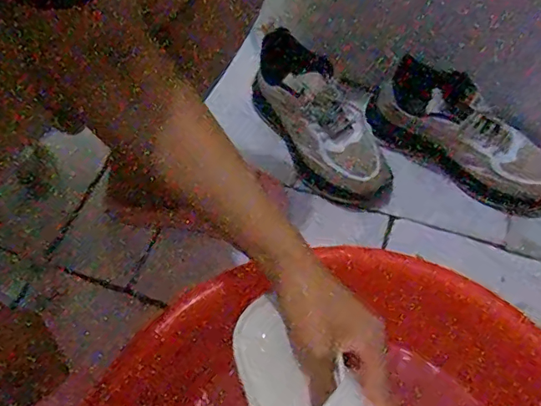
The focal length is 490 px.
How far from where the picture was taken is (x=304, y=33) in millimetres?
625

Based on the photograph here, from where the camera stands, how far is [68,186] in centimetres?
36.0

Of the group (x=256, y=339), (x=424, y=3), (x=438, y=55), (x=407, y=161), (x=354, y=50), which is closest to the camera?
(x=256, y=339)

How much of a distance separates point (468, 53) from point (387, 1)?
0.333 ft

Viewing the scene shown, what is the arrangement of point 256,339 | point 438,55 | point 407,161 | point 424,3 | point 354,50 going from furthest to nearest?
1. point 407,161
2. point 354,50
3. point 438,55
4. point 424,3
5. point 256,339

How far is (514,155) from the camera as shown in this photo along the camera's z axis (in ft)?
2.00

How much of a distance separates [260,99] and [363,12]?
0.622 ft

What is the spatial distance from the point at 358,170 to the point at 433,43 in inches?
7.28

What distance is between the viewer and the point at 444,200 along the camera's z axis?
673mm

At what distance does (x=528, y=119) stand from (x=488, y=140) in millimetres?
63

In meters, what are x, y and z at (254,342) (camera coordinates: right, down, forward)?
(-0.013, 0.112, 0.398)

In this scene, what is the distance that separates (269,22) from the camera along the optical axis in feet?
2.08

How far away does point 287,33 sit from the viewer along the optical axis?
63.5 centimetres

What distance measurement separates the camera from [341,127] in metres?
0.66

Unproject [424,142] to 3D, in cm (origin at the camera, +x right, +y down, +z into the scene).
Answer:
(20.7, -8.1, 66.0)

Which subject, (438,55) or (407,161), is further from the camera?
(407,161)

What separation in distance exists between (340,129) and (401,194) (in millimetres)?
129

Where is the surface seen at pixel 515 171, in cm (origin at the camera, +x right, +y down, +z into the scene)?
(30.7, -3.9, 61.6)

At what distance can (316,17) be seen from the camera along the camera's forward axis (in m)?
0.60

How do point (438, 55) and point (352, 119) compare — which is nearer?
point (438, 55)

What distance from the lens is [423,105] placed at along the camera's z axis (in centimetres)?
62.1

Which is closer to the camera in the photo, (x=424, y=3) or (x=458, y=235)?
(x=424, y=3)

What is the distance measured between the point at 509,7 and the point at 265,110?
34.3 centimetres
